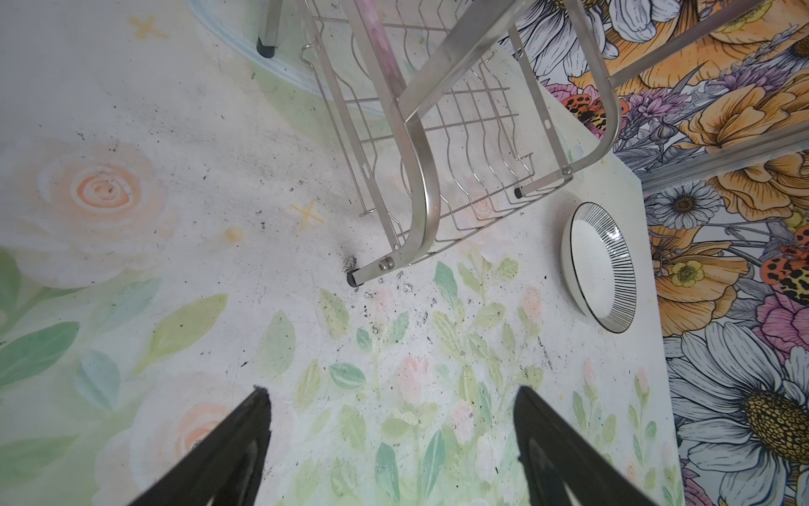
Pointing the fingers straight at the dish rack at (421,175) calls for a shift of 1.3 cm to the right and 5.2 cm up.
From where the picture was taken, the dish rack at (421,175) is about 14.5 cm away.
